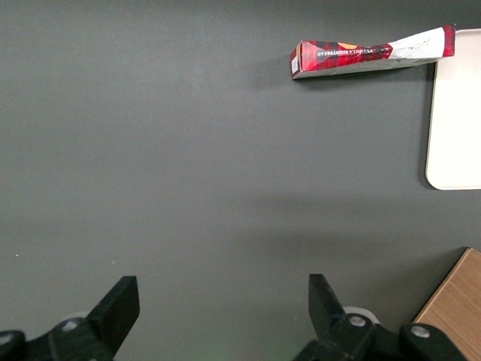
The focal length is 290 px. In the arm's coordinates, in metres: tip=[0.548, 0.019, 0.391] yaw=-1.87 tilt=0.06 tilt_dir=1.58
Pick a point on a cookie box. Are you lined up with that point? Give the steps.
Cookie box: pixel (372, 53)
Spot straight below the gripper: (245, 174)
Offset right in the image: about 0.176 m
Offset up in the image: about 0.181 m
Image right, in the arm's axes = (cos(yaw), sin(yaw)) = (cos(-1.87), sin(-1.87)) = (-0.295, -0.956)
Image up, in the arm's axes = (-sin(yaw), cos(yaw)) = (0.956, -0.295)
Move = offset right * image right + offset up * image up = 0.176 * (-0.295, -0.956) + 0.181 * (0.956, -0.295) = (0.121, -0.222) m
Goal = tip + move = (0.548, 0.019) + (0.121, -0.222) = (0.669, -0.203) m
Length of the move = sqrt(0.121^2 + (-0.222)^2) = 0.253 m
Lined up (within 0.02 m)? 0.253 >= 0.02, so no
